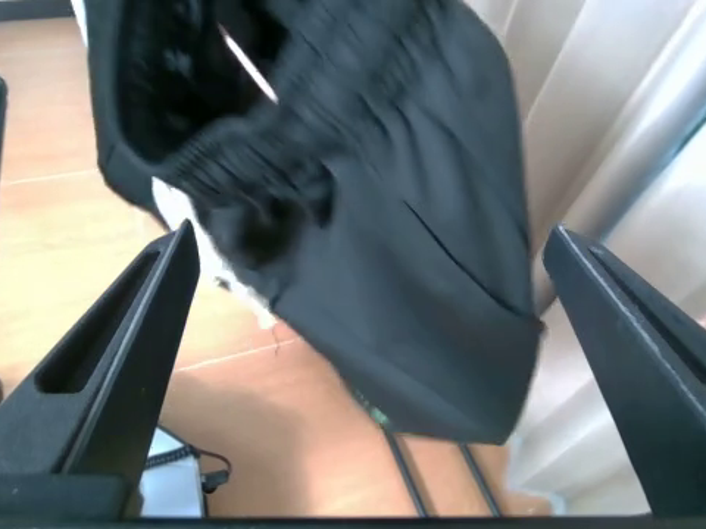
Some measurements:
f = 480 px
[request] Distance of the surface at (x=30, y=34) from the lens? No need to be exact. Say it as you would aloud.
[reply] One hundred ninety-seven centimetres.
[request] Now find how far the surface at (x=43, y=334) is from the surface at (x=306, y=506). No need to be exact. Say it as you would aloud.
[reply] Eighty-one centimetres.
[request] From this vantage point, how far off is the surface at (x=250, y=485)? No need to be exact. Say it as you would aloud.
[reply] One hundred eight centimetres.
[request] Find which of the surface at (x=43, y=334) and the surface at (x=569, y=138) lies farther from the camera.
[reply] The surface at (x=43, y=334).
